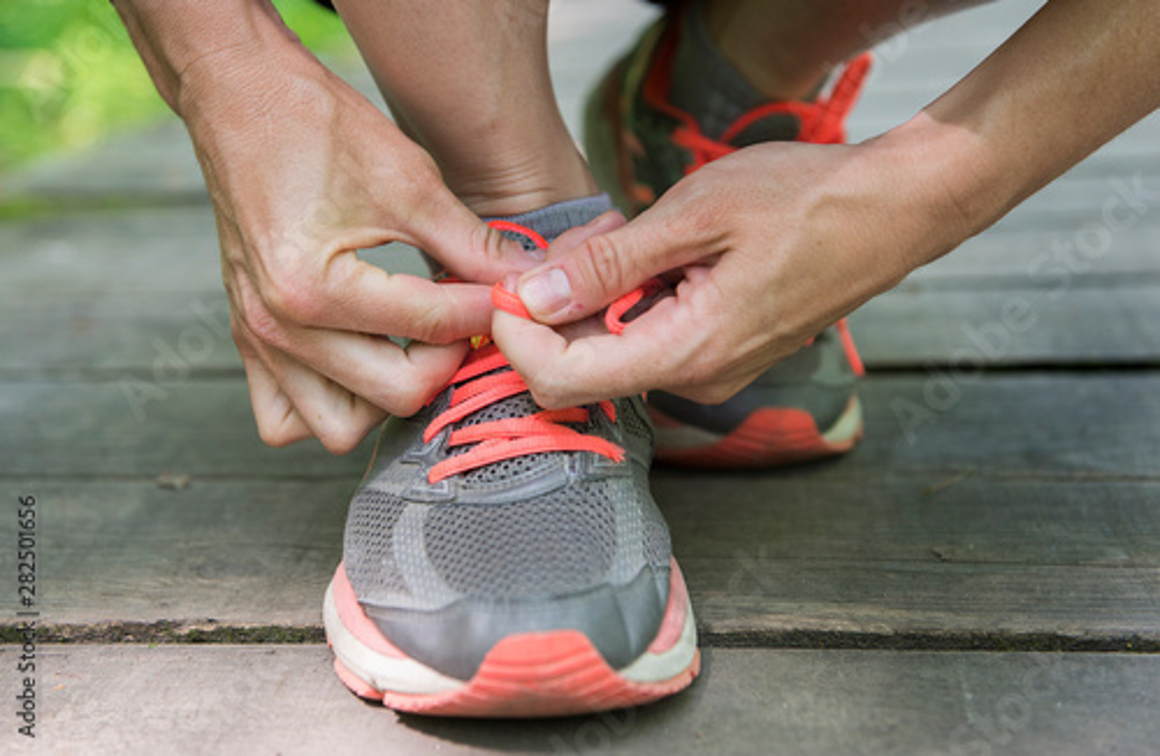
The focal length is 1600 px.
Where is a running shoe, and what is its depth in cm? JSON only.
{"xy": [509, 557], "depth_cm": 46.3}
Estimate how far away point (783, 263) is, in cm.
47.5
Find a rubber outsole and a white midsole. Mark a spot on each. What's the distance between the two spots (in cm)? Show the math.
Rubber outsole: pixel (516, 666), depth ≈ 43.0 cm
White midsole: pixel (439, 685), depth ≈ 44.7 cm
Offset across the image ≈ 2.3 cm
Depth offset = 44.7 − 43.0 = 1.7 cm
Straight-line distance = √(offset across the image² + depth offset²) = √(2.3² + 1.7²) = 2.9 cm
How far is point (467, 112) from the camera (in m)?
0.517
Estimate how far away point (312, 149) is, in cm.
48.4
